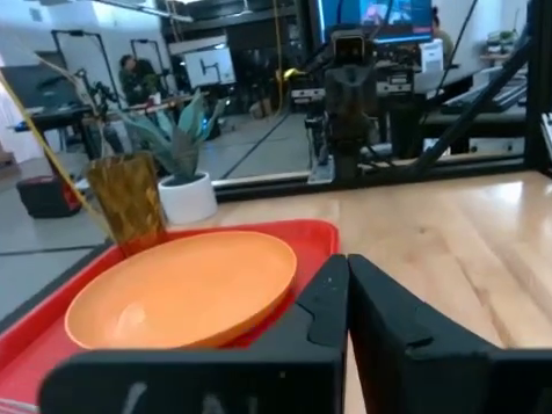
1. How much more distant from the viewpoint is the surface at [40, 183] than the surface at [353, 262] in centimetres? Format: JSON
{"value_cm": 383.4}
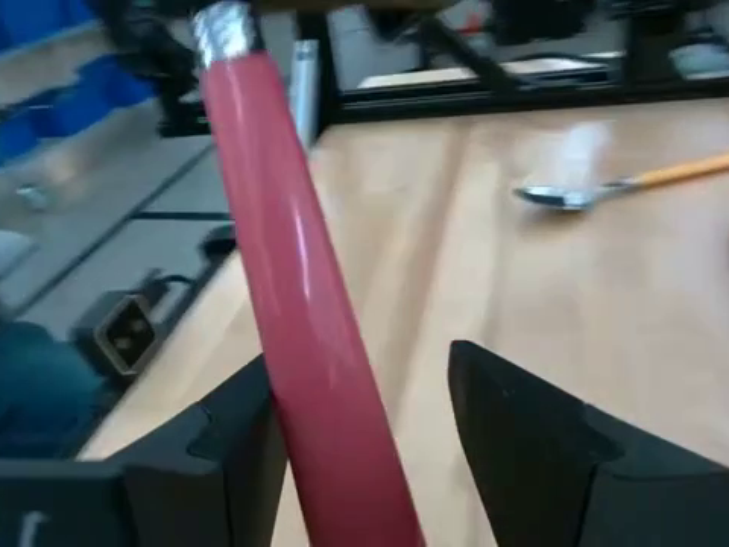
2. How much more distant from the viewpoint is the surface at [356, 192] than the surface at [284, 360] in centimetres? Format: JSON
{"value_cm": 39.5}
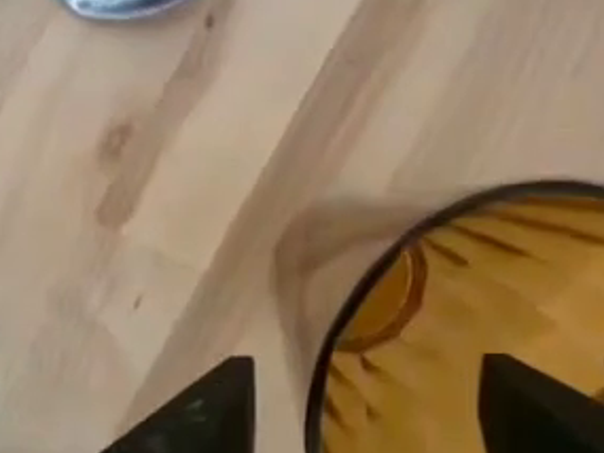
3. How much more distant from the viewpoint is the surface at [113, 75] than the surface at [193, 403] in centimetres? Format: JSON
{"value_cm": 18.0}
